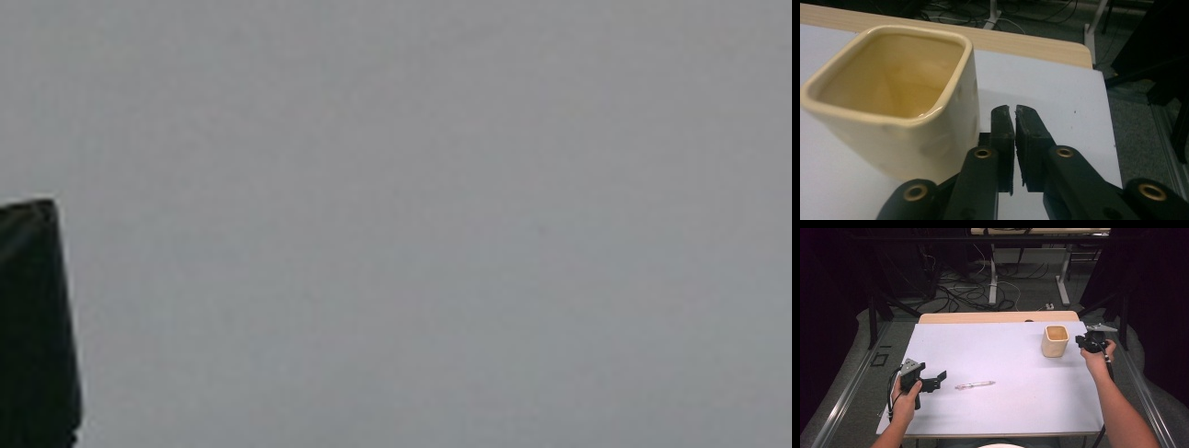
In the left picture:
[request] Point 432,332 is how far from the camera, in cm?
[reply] approximately 21.2cm
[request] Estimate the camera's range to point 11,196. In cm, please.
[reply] approximately 23.1cm
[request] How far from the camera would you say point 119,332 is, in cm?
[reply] approximately 20.7cm
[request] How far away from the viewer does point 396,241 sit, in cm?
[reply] approximately 22.9cm
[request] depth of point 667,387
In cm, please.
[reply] approximately 20.6cm
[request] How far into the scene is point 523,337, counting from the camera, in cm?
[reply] approximately 21.3cm
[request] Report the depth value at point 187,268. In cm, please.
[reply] approximately 21.9cm
